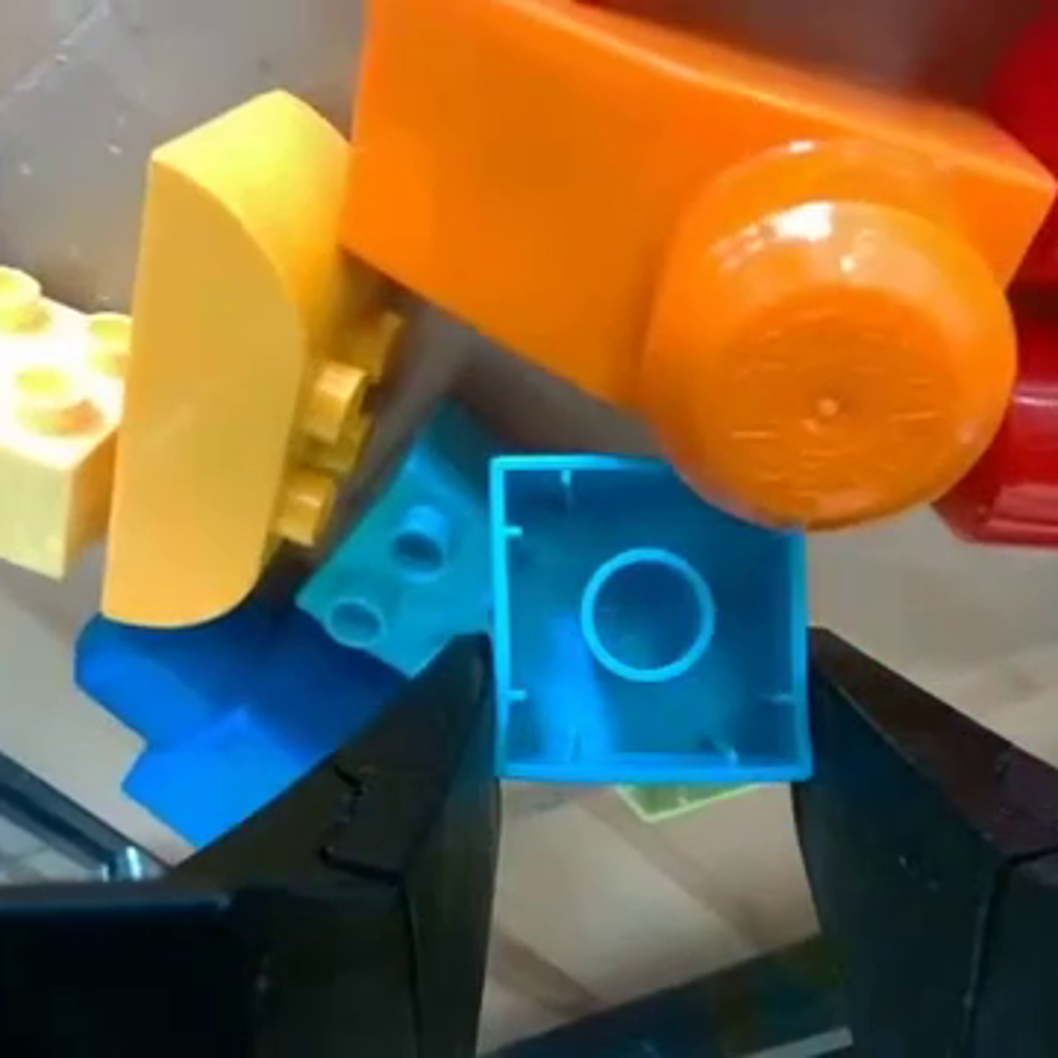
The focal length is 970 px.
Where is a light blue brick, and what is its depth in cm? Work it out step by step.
Position in the image: (648, 659)
Edges: (650, 462), (650, 783)
Size in the image = 783 − 462 = 321 px
Real size ≈ 3.1 cm
Depth = focal length × real size ÷ size in the image = 970 × 3.1 ÷ 321 = 9.4 cm
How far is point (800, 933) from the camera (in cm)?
20.2
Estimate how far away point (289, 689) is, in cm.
14.2
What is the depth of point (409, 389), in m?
0.139
